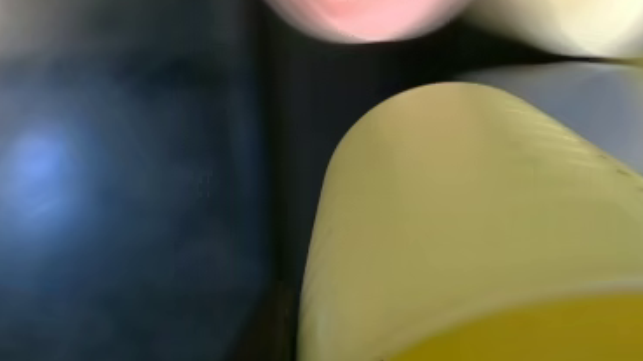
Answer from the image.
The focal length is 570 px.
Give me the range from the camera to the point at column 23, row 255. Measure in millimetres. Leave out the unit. 268
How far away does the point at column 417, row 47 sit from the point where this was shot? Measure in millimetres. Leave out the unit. 292
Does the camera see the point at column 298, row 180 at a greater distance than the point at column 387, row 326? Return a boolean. True
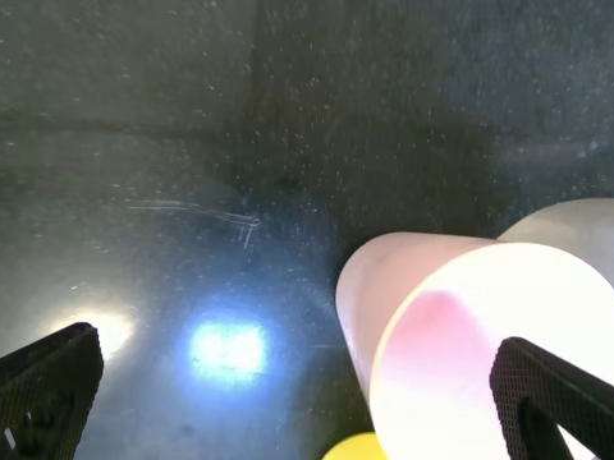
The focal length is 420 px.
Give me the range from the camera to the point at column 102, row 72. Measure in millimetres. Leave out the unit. 158
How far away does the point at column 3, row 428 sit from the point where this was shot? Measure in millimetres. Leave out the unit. 70
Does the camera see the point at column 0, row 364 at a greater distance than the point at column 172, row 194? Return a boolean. False
